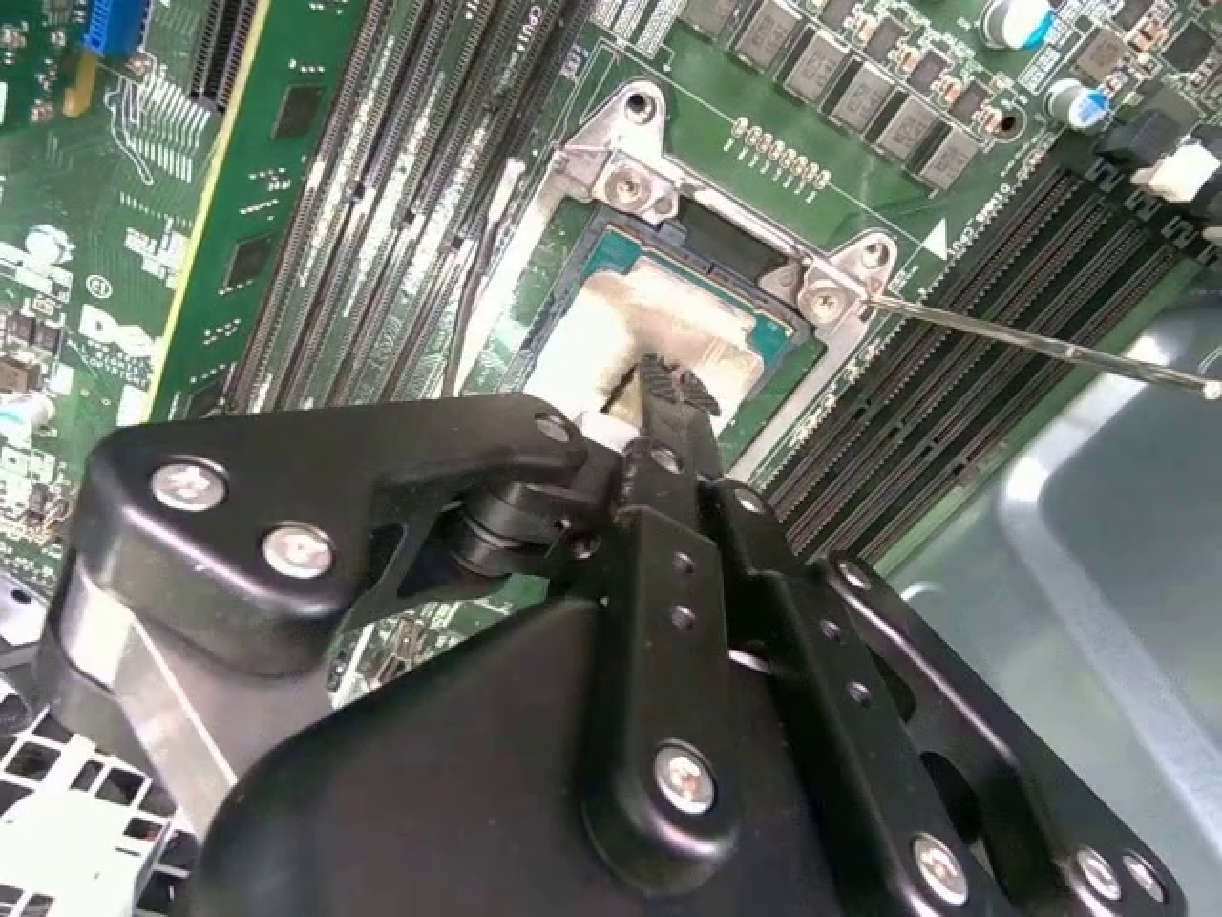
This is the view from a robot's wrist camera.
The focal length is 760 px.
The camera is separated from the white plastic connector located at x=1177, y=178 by 12.9 cm.
